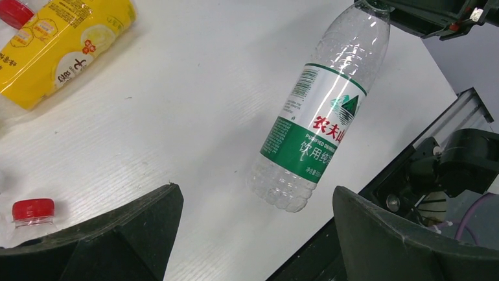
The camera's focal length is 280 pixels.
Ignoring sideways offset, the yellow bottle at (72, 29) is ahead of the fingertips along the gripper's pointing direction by 21 cm.
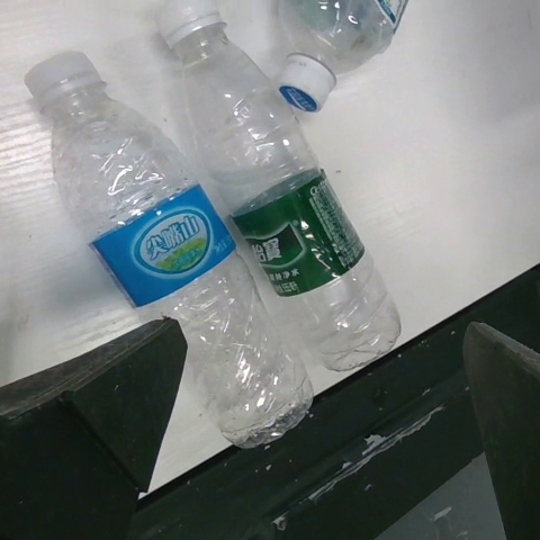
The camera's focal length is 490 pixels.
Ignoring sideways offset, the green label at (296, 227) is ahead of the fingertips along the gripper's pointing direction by 11 cm.
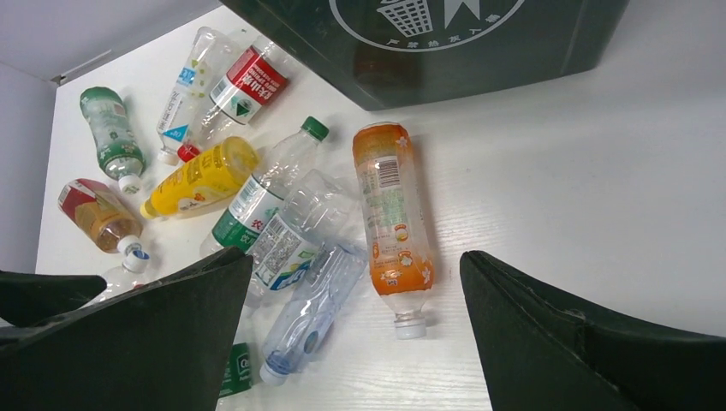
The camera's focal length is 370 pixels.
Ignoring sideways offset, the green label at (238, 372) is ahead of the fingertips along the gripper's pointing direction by 5 cm.
